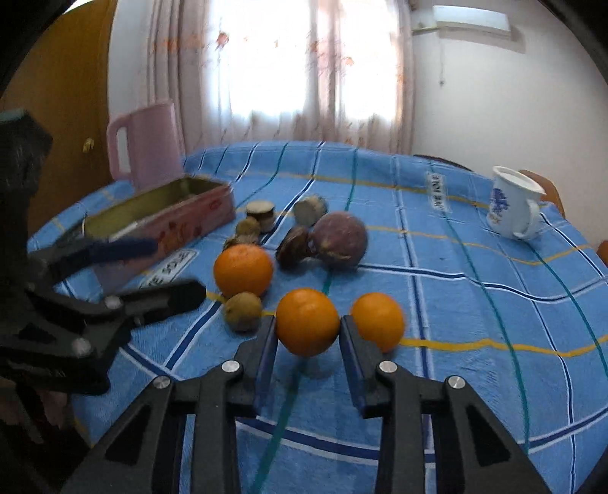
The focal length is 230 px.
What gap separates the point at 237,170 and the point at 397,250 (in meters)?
0.39

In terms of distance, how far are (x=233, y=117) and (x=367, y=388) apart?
1301 mm

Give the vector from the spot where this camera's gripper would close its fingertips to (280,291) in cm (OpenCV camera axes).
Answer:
(-2.2, -1.2, 5.6)

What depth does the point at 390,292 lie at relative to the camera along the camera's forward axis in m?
0.18

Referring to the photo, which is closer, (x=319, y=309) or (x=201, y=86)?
(x=319, y=309)

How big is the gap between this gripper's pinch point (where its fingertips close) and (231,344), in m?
0.05

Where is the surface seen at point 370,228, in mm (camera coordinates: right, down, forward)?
(76, -40, 269)

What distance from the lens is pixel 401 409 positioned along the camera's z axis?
0.179 feet

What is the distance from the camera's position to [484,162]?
1.64 m

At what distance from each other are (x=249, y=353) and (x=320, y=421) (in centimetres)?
5.7

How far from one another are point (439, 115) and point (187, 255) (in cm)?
263.0

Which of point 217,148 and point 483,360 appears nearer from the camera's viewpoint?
point 483,360

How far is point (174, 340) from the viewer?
0.14 metres

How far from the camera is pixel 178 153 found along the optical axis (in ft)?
1.53

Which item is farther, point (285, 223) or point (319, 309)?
point (285, 223)

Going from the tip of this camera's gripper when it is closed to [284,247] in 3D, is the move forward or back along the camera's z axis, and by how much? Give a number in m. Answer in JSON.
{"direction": "forward", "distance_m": 0.068}

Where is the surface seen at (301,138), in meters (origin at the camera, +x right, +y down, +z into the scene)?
(-0.035, -0.804, 1.376)

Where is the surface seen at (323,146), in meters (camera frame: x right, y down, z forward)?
(0.035, -0.239, 0.442)

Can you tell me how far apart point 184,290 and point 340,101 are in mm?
1734

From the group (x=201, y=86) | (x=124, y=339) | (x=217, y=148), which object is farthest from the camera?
(x=201, y=86)

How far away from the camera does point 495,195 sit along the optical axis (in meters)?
0.27

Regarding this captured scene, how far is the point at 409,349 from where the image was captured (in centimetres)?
13.4

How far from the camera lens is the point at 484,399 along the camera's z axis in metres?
0.09

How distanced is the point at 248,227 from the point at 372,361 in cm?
19.0

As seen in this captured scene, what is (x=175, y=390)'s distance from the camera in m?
0.06

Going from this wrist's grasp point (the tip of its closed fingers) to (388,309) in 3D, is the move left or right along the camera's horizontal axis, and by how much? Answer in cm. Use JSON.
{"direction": "right", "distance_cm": 4.7}

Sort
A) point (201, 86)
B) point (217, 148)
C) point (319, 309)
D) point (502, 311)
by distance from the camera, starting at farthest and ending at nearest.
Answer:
point (201, 86) → point (217, 148) → point (502, 311) → point (319, 309)
